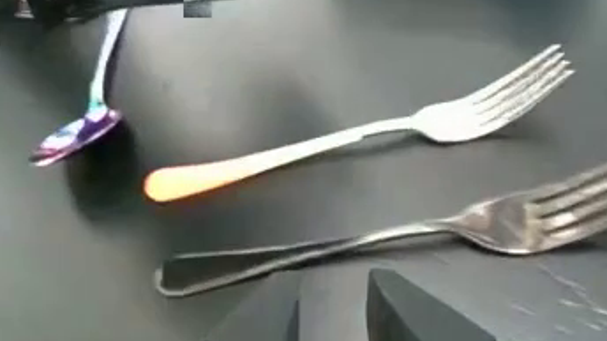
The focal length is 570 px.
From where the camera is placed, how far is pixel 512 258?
0.18m

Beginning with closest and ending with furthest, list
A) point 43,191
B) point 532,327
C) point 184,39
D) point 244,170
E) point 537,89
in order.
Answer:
point 532,327
point 537,89
point 244,170
point 43,191
point 184,39

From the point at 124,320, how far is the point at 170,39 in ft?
0.62

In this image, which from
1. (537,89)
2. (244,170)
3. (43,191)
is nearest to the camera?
(537,89)

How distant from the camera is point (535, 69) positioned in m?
0.23

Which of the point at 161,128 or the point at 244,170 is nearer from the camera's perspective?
the point at 244,170

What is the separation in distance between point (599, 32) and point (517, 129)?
62 millimetres

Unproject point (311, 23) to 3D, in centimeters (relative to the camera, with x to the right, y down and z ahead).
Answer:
(0.4, -7.8, 30.9)

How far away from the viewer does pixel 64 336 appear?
21.4 centimetres

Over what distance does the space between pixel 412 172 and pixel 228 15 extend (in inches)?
6.84

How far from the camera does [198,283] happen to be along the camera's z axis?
0.21 metres

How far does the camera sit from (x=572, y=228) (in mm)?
185

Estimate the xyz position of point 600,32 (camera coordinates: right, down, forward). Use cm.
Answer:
(12.1, -5.6, 24.2)

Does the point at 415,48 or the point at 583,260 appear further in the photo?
the point at 415,48

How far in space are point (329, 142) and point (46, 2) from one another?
0.12 meters

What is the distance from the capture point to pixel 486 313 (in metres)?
0.17

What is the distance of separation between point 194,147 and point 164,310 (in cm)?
8.6

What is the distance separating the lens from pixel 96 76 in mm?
330

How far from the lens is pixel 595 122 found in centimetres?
21.1

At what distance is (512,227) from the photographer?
7.55 inches

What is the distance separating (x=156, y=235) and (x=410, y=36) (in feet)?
0.49

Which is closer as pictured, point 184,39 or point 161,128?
point 161,128

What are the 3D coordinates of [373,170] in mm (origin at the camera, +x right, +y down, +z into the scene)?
(27, 0, 226)
